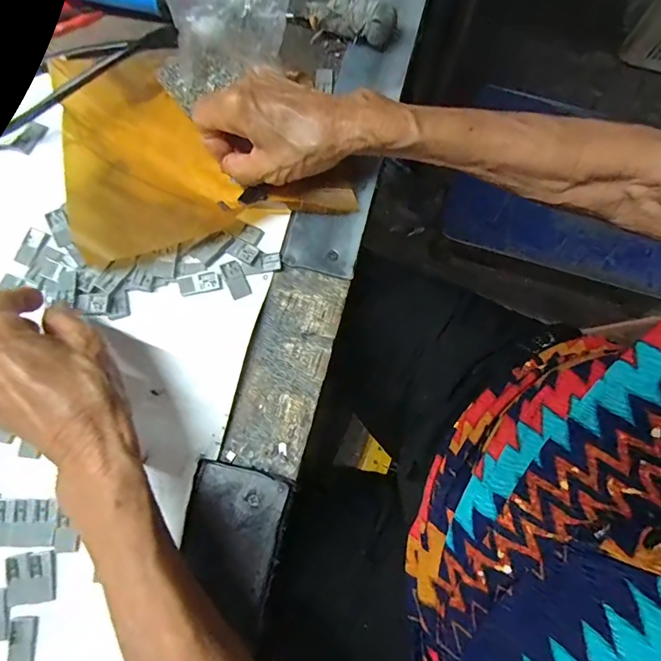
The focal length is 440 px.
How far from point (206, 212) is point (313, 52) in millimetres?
178

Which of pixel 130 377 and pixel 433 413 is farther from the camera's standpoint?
pixel 433 413

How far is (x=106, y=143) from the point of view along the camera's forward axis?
34.0 cm

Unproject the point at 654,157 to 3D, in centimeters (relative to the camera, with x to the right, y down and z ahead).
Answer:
(19.5, -10.4, 26.6)

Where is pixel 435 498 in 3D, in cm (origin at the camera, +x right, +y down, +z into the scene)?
(7.7, 12.3, 32.2)

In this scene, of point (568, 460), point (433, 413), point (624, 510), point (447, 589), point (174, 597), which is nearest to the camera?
point (174, 597)

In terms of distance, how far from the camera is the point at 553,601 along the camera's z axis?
0.719ft

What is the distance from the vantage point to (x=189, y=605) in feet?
0.640

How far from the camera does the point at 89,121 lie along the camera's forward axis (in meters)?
0.342

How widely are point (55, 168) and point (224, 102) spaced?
159mm

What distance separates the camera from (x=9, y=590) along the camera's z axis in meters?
0.262

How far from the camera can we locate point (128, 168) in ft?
1.096

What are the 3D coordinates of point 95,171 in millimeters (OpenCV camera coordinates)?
(-171, -116, 323)

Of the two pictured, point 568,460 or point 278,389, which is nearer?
point 568,460

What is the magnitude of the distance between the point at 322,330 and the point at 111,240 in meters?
0.153

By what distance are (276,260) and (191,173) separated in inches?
3.94

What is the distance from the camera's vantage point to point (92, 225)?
295 mm

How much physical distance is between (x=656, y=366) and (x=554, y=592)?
0.421 ft

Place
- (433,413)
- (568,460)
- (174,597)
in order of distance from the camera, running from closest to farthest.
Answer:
(174,597)
(568,460)
(433,413)

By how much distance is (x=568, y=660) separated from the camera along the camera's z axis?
200 mm

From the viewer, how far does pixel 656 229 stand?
29.1 cm

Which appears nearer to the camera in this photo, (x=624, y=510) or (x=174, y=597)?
(x=174, y=597)

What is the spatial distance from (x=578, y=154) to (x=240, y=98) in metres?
0.214
